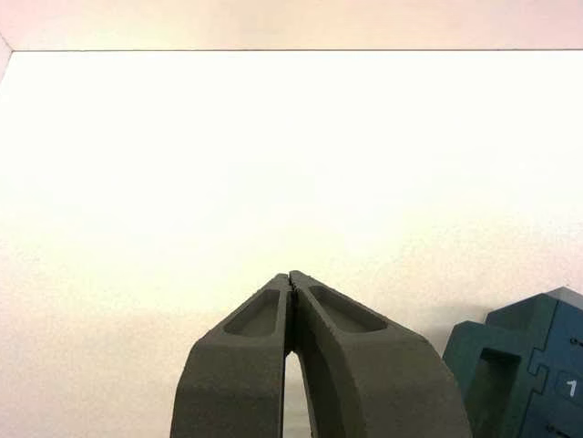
What's the range from the camera to the table at (150,301)? [centimeters]
Answer: about 35.2 centimetres
Estimate the real-world distance between the table at (150,301) and the point at (295,293). [centimeters]
Answer: about 26.9 centimetres
How far does the point at (295,293) lie from the point of view of this shot? [centimeters]
Answer: about 12.2 centimetres
Which one is deeper in the image, the point at (134,239) or the point at (230,30)?
Answer: the point at (230,30)
How far is the point at (523,301) from where the picture was taken? [centimeters]
Answer: about 29.0 centimetres
